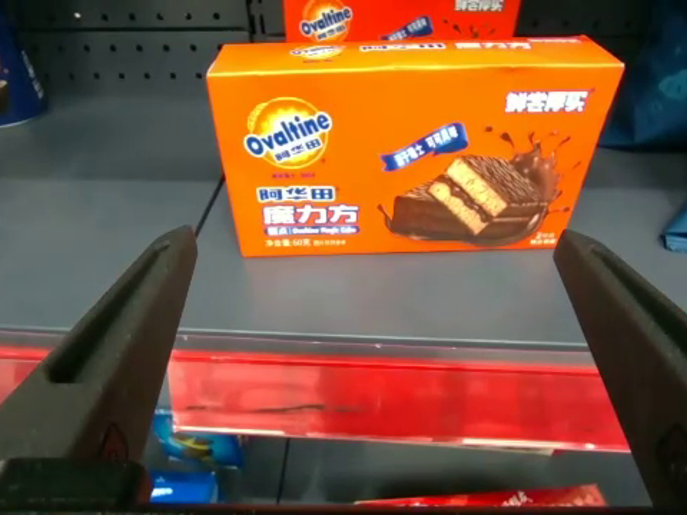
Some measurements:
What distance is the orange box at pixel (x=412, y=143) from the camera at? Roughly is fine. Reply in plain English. The distance from the camera to the orange box at pixel (x=412, y=143) is 0.25 m.
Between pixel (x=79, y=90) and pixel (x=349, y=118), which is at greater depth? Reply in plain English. Of the pair pixel (x=79, y=90) and pixel (x=349, y=118), the one farther out is pixel (x=79, y=90).
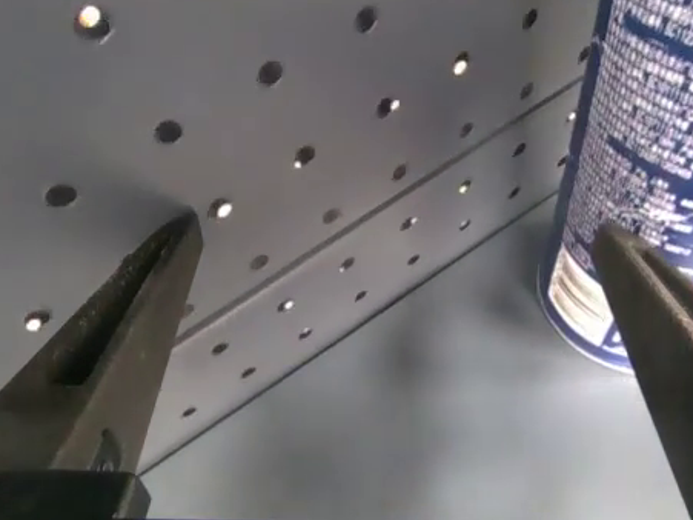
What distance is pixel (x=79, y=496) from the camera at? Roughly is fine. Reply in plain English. The distance from the camera to pixel (x=79, y=496) is 0.06 m.
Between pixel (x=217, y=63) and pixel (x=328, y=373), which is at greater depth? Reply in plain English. Of the pair pixel (x=217, y=63) and pixel (x=328, y=373), the one farther out is pixel (x=328, y=373).
